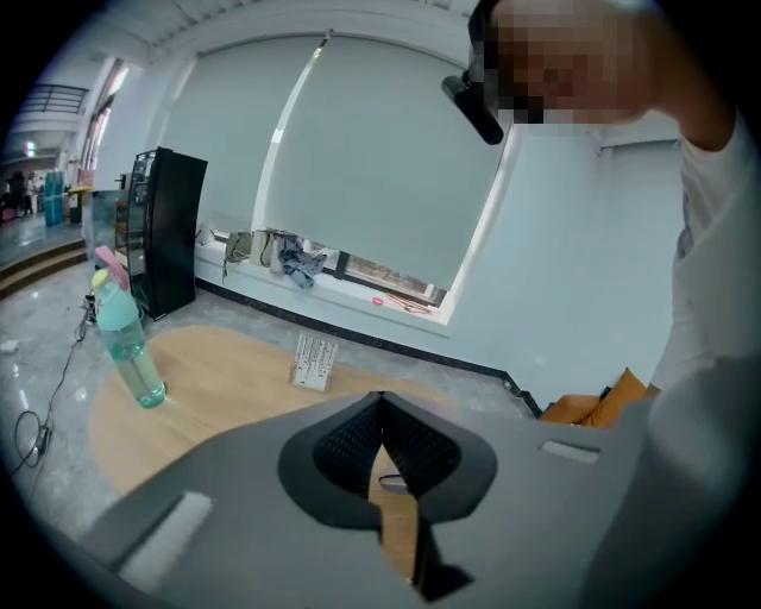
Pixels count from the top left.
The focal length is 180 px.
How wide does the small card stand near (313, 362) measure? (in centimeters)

9.6 centimeters.

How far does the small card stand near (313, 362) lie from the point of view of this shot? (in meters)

0.407 meters.

